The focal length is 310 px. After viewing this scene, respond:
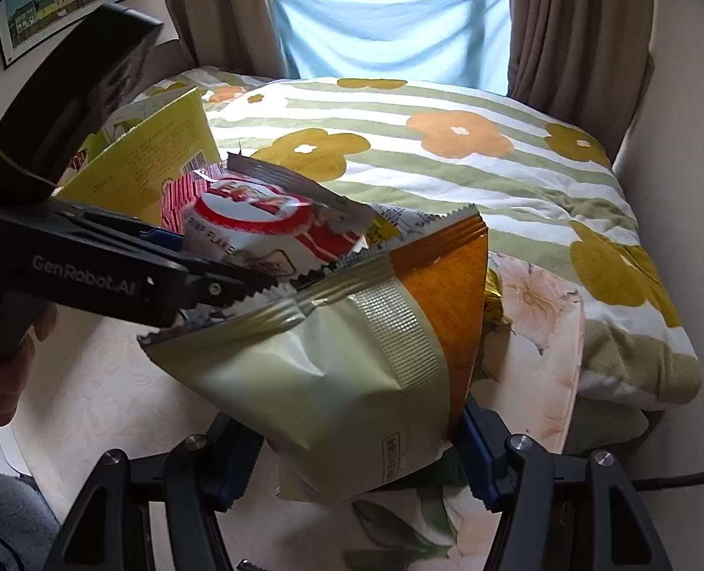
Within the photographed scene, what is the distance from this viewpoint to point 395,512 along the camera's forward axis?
0.137 metres

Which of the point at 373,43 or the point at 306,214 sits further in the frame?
the point at 373,43

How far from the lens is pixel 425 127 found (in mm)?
736

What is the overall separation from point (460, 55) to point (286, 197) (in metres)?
1.362

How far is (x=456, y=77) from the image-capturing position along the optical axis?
1079 mm

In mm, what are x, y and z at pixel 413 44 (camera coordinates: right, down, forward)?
(264, -1064, 1029)

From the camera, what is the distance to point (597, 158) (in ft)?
2.047

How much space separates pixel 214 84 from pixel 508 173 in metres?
1.308

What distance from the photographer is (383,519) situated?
135 mm

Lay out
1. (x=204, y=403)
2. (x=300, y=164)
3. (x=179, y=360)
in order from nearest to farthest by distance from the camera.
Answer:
(x=179, y=360), (x=204, y=403), (x=300, y=164)

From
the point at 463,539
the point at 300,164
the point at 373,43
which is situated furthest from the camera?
the point at 373,43

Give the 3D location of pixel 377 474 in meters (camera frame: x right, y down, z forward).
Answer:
(0.008, 0.061, 0.086)

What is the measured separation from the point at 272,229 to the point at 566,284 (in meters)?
0.227

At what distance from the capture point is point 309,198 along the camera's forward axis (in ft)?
0.487

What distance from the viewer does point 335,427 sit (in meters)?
0.068

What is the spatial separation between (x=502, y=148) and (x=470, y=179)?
0.186 m

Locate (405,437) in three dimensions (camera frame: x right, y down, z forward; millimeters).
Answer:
(15, 43, 79)

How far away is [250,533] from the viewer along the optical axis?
132 millimetres

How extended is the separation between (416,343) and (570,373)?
155 millimetres

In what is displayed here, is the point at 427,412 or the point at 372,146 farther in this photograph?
the point at 372,146

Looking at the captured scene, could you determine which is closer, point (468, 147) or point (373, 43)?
point (468, 147)

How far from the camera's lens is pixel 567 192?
556 mm

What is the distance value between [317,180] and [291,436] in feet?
2.058
